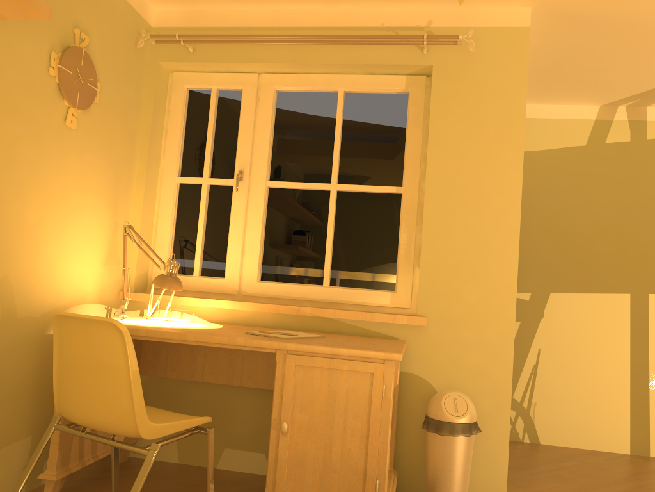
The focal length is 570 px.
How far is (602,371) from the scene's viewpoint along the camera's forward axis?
389 cm

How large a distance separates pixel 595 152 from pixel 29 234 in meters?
3.62

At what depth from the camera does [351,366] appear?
6.88 feet

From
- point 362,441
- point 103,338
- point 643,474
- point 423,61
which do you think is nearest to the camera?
point 103,338

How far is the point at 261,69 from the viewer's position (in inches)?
122

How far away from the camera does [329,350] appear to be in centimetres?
210

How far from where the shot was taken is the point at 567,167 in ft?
13.3

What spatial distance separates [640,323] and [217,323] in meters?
2.89

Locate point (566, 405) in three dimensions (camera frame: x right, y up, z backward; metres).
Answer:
(1.65, -1.10, -3.91)

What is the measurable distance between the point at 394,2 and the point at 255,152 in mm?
1055

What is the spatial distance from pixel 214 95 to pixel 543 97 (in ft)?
7.57

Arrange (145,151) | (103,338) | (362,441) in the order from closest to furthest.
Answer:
(103,338), (362,441), (145,151)

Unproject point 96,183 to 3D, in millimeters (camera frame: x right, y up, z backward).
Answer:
(-1099, 297, -2704)

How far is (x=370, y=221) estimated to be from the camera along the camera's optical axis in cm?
299

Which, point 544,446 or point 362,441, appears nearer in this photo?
point 362,441

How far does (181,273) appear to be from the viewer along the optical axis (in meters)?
3.14

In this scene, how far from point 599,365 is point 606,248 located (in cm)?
81

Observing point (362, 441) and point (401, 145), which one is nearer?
point (362, 441)

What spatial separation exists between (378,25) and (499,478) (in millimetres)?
2291

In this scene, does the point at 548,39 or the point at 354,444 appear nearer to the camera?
the point at 354,444

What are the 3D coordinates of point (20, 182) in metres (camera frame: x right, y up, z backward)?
(-1.19, 0.25, -2.20)

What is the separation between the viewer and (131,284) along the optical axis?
301 cm

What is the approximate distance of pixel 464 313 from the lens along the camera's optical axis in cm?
272
